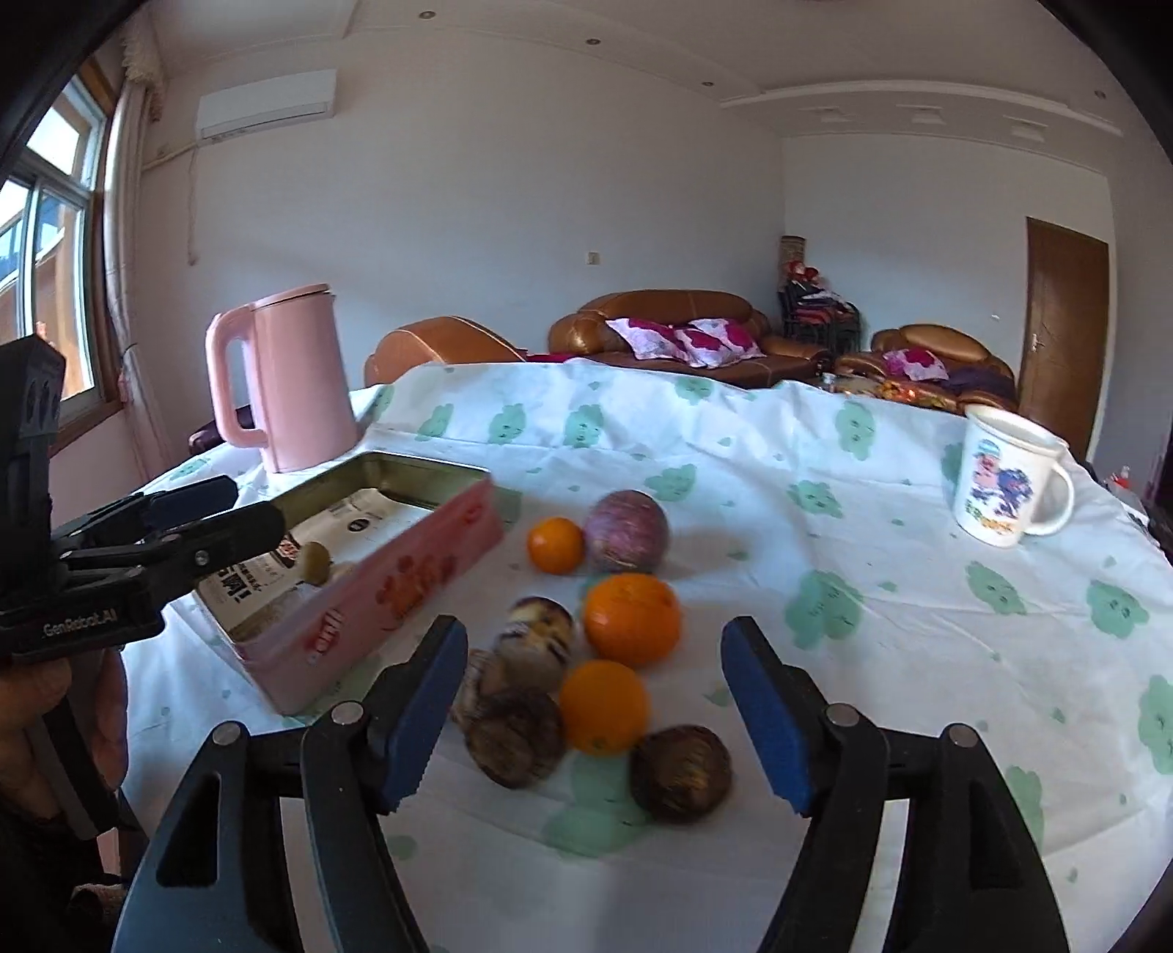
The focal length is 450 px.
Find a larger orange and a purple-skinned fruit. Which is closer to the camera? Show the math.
Larger orange: pixel (632, 619), depth ~ 19.4 cm
Purple-skinned fruit: pixel (629, 531), depth ~ 24.6 cm
Depths: 19.4 < 24.6
Closer: larger orange
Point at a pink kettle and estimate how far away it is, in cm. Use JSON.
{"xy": [289, 390], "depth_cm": 42.6}
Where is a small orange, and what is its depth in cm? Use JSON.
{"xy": [605, 708], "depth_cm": 15.3}
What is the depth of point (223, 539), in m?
0.116
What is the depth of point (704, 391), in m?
0.449
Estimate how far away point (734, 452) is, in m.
0.419
